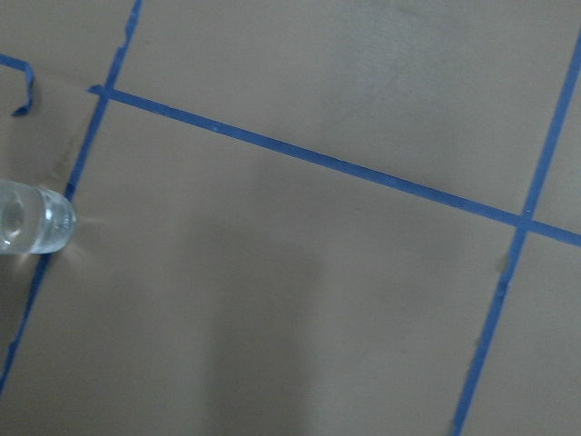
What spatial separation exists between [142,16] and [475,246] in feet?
1.231

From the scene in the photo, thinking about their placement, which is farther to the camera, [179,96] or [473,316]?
[179,96]

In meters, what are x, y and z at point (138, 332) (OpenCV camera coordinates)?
(-0.140, 0.106, 0.384)

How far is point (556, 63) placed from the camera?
0.371 metres

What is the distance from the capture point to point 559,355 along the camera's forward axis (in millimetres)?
359

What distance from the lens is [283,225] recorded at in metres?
0.381

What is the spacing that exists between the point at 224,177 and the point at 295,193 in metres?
0.067

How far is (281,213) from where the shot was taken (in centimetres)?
38.1

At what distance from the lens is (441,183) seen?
1.223 ft

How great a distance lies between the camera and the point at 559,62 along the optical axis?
0.371 m

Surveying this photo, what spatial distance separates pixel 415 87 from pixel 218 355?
0.300 m

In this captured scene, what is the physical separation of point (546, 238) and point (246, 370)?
28.8 cm

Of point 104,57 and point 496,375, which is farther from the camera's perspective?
point 104,57

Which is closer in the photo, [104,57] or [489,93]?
[489,93]

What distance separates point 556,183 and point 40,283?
47.7cm

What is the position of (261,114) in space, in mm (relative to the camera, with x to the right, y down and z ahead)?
(-27, -94, 387)

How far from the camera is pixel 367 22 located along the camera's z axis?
1.263ft

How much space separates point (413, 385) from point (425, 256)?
0.370 ft

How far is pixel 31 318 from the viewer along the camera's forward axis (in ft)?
1.286

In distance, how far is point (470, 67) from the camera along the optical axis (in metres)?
0.376

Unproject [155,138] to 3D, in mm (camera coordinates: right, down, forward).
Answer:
(-127, -73, 393)
